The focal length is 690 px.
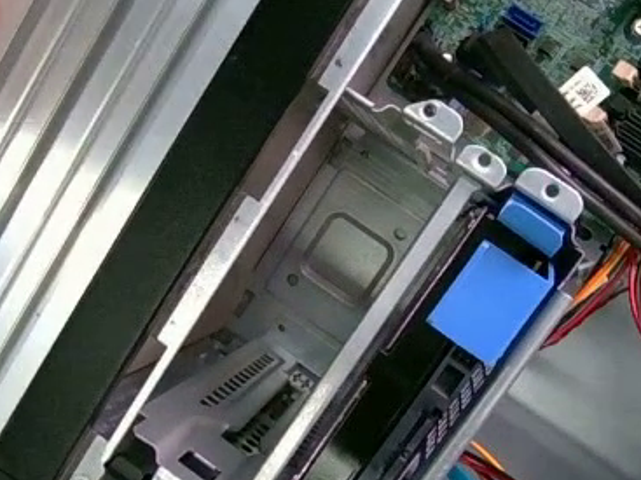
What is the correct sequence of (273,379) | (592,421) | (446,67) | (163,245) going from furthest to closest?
(592,421) → (273,379) → (446,67) → (163,245)

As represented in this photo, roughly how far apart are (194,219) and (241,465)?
3.48 inches

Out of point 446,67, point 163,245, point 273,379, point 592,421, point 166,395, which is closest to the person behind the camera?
point 163,245

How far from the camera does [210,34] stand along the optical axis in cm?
34.7

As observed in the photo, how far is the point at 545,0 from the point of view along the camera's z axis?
0.301 metres

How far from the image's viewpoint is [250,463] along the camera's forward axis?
21.6 cm

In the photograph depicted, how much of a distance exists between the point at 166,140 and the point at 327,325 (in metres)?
0.123

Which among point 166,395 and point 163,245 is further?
point 166,395

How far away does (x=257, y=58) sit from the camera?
0.540 ft

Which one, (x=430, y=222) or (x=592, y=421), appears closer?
(x=430, y=222)

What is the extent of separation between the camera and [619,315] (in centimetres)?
31.7

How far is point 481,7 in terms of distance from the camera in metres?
0.305

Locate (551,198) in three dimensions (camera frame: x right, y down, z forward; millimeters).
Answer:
(57, -10, 169)

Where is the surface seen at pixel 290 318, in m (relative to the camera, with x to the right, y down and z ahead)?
(-0.015, 0.039, 0.341)

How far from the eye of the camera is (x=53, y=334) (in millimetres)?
367

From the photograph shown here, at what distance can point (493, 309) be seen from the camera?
17.2cm

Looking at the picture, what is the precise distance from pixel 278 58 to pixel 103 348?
0.273ft

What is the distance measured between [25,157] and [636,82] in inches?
11.69

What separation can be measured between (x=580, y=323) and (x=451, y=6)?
6.15 inches

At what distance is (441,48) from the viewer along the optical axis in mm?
310

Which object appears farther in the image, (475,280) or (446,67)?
(446,67)

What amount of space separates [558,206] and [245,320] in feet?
0.678

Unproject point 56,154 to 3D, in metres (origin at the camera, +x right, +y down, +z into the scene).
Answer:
(-0.136, -0.044, 0.364)
